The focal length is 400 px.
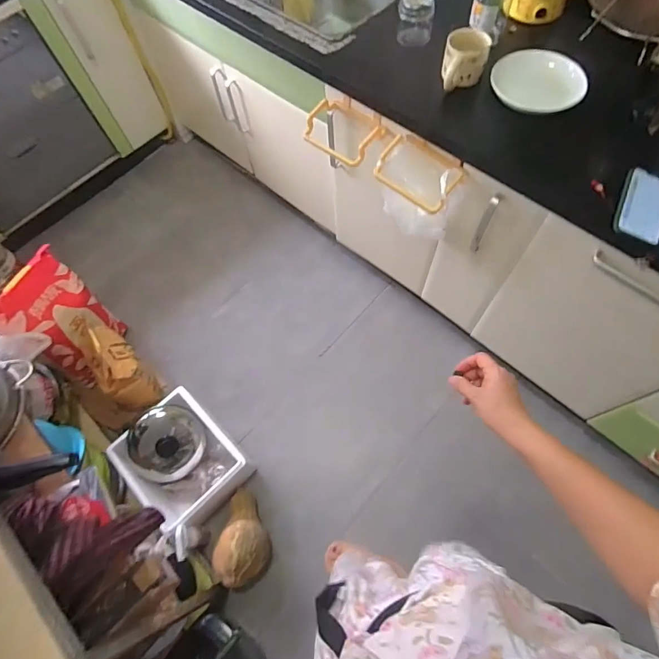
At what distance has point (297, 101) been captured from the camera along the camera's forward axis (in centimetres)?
125.5

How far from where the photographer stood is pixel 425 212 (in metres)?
0.91

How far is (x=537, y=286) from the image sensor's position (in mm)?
989

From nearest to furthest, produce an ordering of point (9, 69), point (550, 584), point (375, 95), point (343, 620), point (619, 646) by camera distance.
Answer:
point (619, 646) < point (343, 620) < point (375, 95) < point (550, 584) < point (9, 69)

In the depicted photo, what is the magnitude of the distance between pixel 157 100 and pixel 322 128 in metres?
1.07

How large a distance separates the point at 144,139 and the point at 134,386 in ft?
3.83

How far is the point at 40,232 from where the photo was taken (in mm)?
1629

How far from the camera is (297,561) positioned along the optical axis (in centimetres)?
124.4

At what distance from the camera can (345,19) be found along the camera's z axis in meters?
1.26

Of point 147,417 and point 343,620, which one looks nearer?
point 343,620

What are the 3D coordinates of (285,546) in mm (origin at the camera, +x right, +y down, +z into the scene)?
(-137, 676, 1256)

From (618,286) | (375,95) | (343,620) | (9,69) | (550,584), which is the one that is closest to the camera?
(343,620)

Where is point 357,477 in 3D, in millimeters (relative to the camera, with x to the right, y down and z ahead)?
(93, 497, 1350)

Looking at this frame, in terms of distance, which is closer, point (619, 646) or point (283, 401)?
point (619, 646)

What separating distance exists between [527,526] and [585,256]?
862 millimetres

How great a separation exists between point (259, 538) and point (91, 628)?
51.0 centimetres

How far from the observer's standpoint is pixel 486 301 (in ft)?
3.90

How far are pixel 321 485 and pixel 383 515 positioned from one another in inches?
8.66

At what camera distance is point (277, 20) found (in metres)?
1.05

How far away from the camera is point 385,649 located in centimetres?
36.7

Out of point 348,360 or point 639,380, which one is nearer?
point 639,380

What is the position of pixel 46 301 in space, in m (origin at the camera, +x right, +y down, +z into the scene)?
(-0.838, -0.083, 1.192)

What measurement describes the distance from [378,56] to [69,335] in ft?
3.91
